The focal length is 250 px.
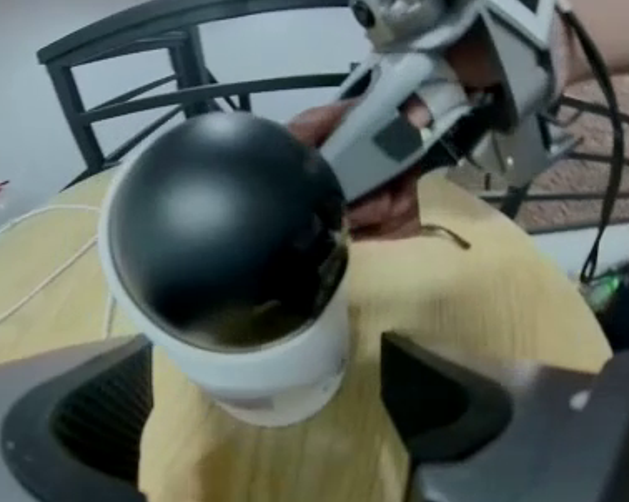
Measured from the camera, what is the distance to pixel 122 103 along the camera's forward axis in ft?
1.485

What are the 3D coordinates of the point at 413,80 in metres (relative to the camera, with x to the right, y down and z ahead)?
(0.042, -0.066, 0.086)

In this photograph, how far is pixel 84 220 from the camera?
19.1 cm

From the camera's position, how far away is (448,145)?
0.153 meters

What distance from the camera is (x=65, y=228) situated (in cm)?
18.1

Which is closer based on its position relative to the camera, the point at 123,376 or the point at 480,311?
the point at 123,376

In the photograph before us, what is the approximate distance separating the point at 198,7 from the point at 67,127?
2012 mm

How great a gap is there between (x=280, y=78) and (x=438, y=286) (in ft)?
1.730

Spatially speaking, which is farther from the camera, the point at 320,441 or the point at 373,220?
the point at 373,220

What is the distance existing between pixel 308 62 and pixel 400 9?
3.948m

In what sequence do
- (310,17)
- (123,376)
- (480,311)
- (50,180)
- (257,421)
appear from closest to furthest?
1. (123,376)
2. (257,421)
3. (480,311)
4. (50,180)
5. (310,17)

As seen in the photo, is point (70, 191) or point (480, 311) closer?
point (480, 311)

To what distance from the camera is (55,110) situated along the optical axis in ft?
3.570

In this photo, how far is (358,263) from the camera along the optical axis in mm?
169

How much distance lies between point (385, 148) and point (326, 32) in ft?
13.011

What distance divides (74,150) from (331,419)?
2475 mm

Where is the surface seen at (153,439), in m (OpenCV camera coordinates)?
(-0.068, 0.090, 0.087)

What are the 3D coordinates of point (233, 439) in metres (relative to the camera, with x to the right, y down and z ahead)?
(-0.031, 0.084, 0.094)

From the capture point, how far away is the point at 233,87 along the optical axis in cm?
47.0

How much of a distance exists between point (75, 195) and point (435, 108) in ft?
1.240

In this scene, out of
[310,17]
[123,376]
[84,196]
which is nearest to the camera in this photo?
[123,376]

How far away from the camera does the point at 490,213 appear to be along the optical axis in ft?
0.670

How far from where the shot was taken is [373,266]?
167 millimetres
